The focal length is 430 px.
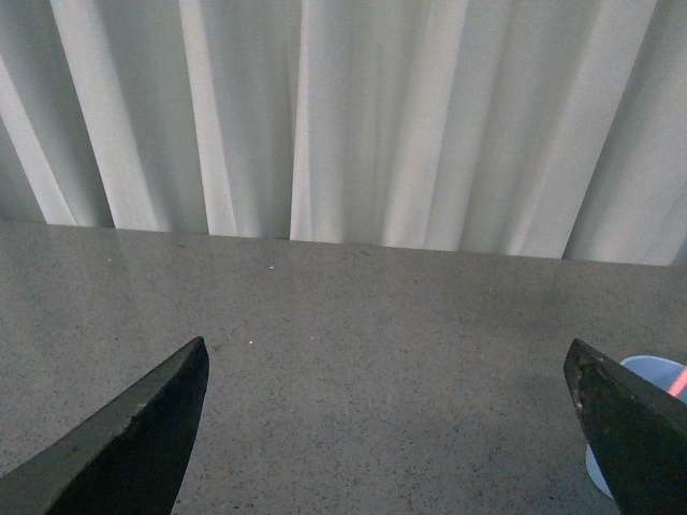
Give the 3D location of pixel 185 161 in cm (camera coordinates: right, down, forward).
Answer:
(-23.7, -15.4, 64.1)

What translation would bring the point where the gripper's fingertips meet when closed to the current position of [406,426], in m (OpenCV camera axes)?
(0.049, 0.128, 0.290)

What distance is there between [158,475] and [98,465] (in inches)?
0.73

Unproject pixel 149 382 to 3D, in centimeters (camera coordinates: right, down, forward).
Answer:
(-3.6, 2.2, 8.0)

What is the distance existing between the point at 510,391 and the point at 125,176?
59.5cm

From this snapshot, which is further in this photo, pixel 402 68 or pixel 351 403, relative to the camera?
pixel 402 68

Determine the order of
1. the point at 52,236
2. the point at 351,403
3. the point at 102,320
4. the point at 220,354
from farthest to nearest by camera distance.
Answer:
the point at 52,236
the point at 102,320
the point at 220,354
the point at 351,403

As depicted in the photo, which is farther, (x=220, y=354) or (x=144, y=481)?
(x=220, y=354)

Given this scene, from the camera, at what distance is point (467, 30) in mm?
490

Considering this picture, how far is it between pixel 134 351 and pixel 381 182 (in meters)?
0.39

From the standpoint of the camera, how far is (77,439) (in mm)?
66

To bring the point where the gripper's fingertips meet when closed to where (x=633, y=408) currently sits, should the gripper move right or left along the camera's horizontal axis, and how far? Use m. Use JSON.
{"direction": "right", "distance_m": 0.044}

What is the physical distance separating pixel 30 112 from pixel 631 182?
827 millimetres

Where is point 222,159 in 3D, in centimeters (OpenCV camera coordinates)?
(-16.8, -14.6, 59.6)

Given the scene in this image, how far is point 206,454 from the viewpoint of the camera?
1.191 feet

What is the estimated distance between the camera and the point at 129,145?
1.974 feet

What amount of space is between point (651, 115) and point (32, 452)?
0.76 metres

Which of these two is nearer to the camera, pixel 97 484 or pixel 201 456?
pixel 97 484

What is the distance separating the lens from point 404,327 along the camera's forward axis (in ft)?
1.67

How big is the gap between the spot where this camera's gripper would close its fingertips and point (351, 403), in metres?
0.33

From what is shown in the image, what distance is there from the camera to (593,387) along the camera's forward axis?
0.09 meters

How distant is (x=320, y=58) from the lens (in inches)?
20.11

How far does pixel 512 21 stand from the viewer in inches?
19.35

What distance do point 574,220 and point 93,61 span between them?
68.3 centimetres

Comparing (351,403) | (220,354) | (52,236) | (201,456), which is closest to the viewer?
(201,456)

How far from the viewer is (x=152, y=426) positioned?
7.5cm

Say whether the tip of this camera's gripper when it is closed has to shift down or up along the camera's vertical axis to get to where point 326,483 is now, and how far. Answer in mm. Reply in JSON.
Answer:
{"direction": "down", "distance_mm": 156}
